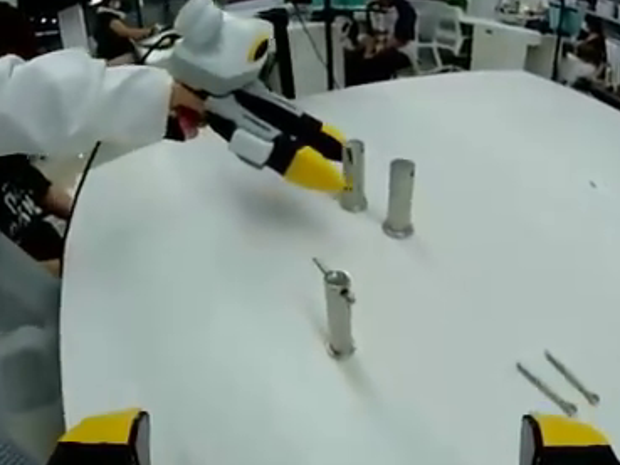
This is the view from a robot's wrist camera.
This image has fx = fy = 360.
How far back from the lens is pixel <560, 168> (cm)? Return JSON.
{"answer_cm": 37.7}
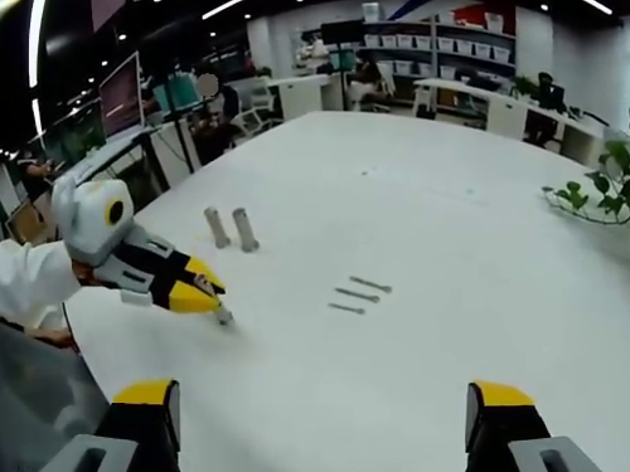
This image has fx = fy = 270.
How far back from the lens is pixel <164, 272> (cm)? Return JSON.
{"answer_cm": 23.5}
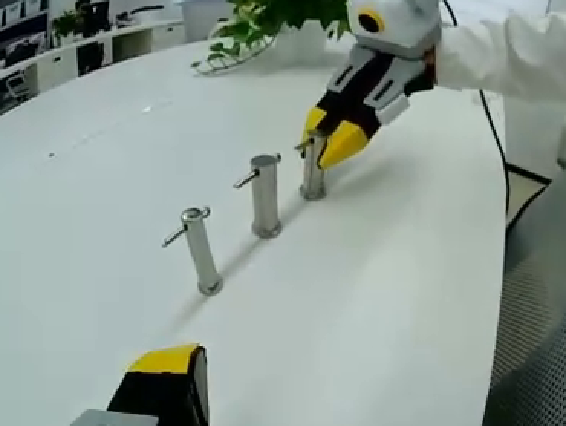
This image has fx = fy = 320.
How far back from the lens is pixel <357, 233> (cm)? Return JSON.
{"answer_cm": 27.3}
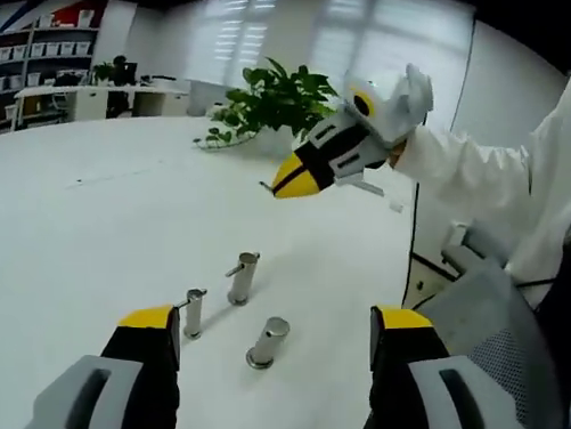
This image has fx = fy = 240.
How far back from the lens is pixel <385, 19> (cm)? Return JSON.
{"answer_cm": 175.5}
